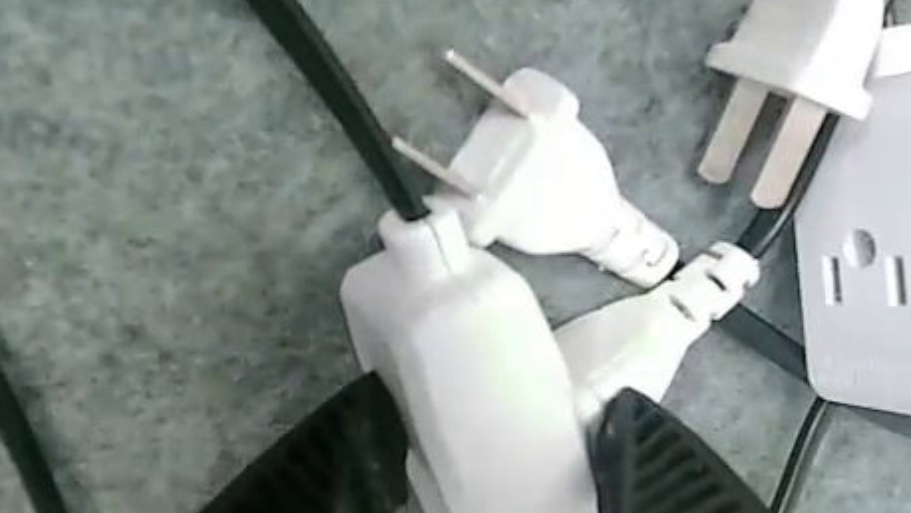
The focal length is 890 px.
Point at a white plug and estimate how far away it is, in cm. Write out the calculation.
Location: (530, 181)
Edge pixels: (468, 232), (593, 136)
Size in the image = √((593 − 468)² + (232 − 136)²) = 158 px
Real size ≈ 2.4 cm
Distance from the camera = focal length × real size ÷ size in the image = 890 × 2.4 ÷ 158 = 13.5 cm
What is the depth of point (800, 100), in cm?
14.5
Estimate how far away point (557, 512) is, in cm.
13.6
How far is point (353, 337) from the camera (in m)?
0.140
